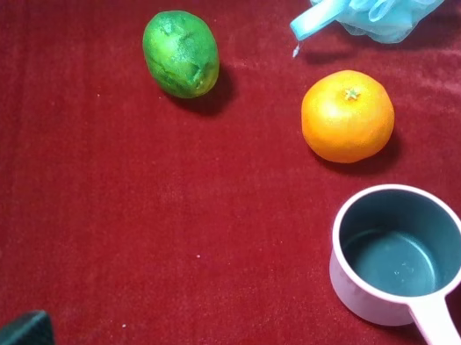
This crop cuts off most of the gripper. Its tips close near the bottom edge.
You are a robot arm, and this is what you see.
I need to center on the orange near (x=348, y=116). Shift left or right? Reply in plain English.
Hmm, right.
what depth is the orange near (x=348, y=116) at
(in m) Reply in plain English.
It's about 0.406 m away.
